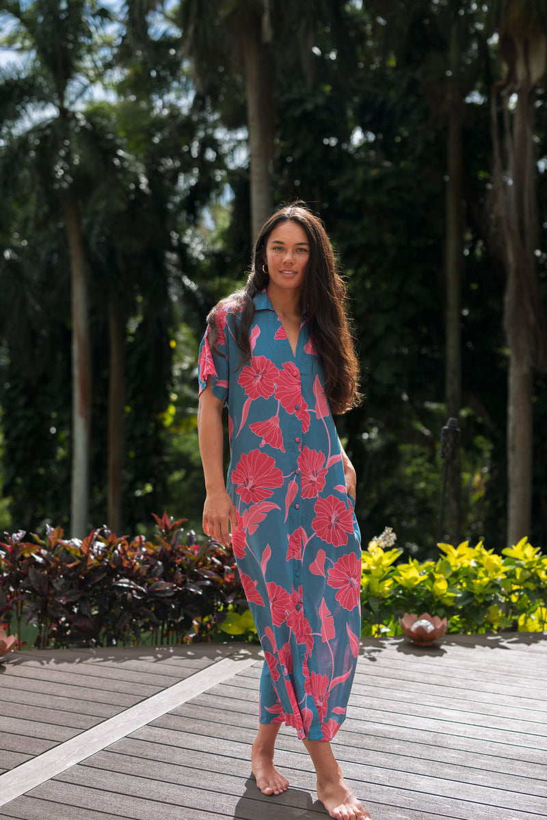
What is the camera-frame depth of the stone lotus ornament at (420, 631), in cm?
337.7
